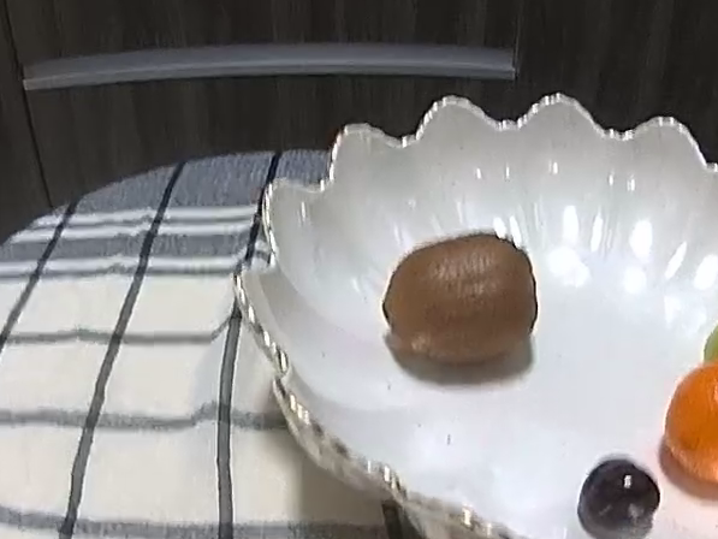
To centre the dark plum, which direction would be productive to pan, right or left? -> right
Would shoving the checked cloth at [112, 467] rightward bring it closer to the middle of the picture? -> yes
When the wrist drifts left in the image from above the kiwi, is it going away from or toward the dark plum? -> away from
